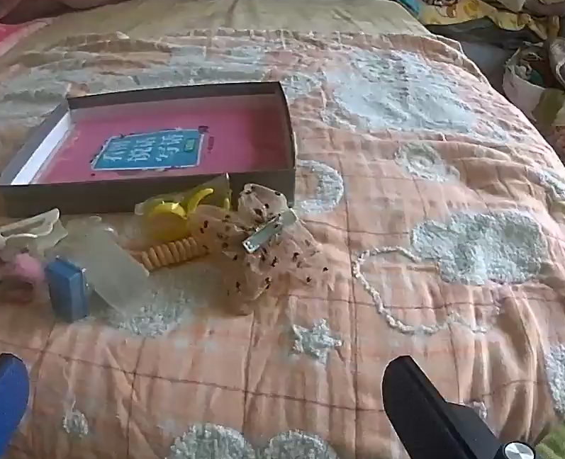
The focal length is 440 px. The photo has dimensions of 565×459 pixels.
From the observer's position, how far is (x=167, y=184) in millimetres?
377

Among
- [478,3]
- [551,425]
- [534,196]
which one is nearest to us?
[551,425]

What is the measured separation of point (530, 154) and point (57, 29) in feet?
4.19

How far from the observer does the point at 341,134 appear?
1.673 ft

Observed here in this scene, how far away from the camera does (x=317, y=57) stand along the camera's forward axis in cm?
74.4

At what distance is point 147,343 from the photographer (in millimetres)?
294

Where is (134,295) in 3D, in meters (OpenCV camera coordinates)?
(-0.111, 0.050, 0.312)

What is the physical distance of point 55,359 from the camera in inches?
10.93

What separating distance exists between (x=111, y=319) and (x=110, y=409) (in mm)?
76

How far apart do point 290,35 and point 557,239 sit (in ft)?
2.19

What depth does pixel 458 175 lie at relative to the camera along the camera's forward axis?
46.4 centimetres

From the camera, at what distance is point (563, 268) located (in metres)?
0.35

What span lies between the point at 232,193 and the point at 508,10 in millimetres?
1705

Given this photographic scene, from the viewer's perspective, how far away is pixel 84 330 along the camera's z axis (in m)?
0.30

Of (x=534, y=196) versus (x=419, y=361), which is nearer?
(x=419, y=361)

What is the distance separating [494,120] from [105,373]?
57.9 centimetres

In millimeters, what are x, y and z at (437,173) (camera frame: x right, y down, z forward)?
(174, -61, 461)

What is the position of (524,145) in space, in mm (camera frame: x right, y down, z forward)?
(325, -110, 507)

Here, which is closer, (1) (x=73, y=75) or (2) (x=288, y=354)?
(2) (x=288, y=354)

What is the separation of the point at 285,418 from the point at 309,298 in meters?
0.10

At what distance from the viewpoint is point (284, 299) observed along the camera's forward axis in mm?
328

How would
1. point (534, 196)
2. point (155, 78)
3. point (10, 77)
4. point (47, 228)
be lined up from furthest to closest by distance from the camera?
1. point (10, 77)
2. point (155, 78)
3. point (534, 196)
4. point (47, 228)
